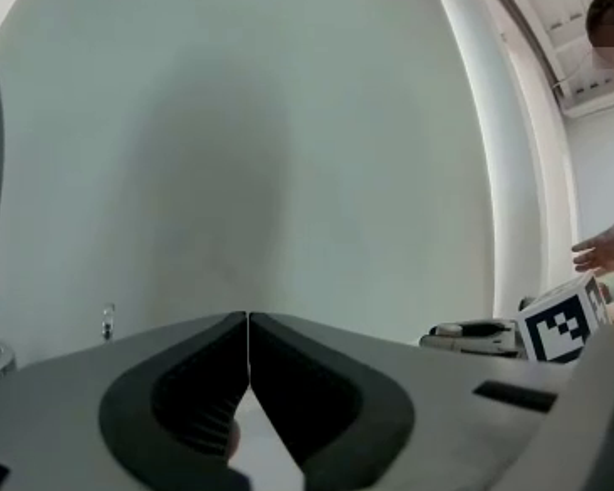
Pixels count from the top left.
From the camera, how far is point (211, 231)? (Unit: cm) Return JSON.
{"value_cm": 34.5}
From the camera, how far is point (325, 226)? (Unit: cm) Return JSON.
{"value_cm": 45.8}
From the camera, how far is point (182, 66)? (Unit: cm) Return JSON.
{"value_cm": 30.1}
